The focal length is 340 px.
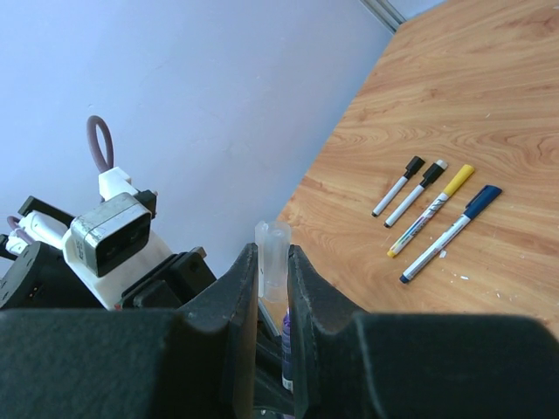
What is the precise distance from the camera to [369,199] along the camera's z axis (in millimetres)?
539

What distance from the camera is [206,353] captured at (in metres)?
0.047

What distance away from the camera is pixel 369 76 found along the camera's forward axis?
80.8 centimetres

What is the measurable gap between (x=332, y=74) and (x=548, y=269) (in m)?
0.695

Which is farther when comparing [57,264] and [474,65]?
[474,65]

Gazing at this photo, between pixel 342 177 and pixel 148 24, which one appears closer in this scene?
pixel 342 177

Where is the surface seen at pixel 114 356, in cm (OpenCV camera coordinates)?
(-1.5, 1.4, 3.1)

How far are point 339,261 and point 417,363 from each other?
49.7 centimetres

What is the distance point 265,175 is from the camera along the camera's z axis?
33.53 inches

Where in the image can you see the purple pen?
[286, 345]

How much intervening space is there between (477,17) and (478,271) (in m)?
0.463

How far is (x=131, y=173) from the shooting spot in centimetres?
76.3

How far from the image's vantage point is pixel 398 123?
0.588 meters

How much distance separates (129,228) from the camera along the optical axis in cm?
20.8

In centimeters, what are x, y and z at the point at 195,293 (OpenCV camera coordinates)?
(-5.6, 5.9, 23.1)

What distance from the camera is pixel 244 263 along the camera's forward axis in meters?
0.119

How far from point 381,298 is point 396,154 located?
24.5 centimetres
